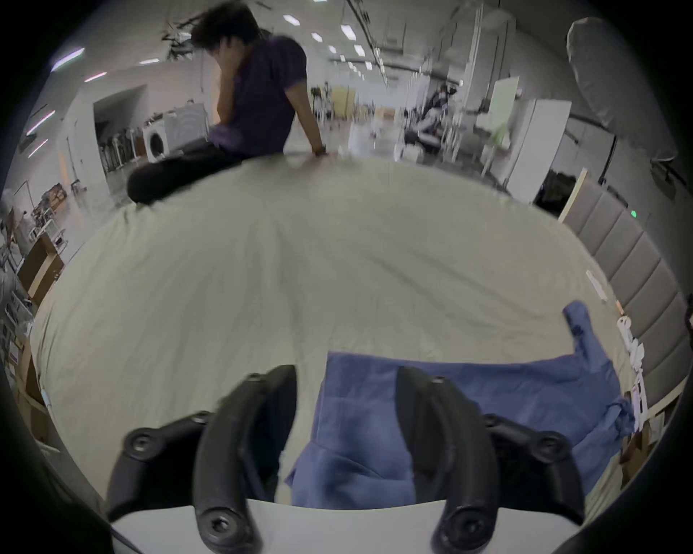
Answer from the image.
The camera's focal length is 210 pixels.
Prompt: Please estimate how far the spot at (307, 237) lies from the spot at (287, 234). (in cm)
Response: It's about 2.8 centimeters.

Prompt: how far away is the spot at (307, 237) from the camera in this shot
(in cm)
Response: 25.4 centimeters, roughly.

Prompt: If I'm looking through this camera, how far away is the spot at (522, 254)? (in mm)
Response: It's 281 millimeters away.

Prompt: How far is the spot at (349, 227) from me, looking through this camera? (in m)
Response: 0.270 meters from the camera.

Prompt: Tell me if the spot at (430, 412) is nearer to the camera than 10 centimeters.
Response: yes

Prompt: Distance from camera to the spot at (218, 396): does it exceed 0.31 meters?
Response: no

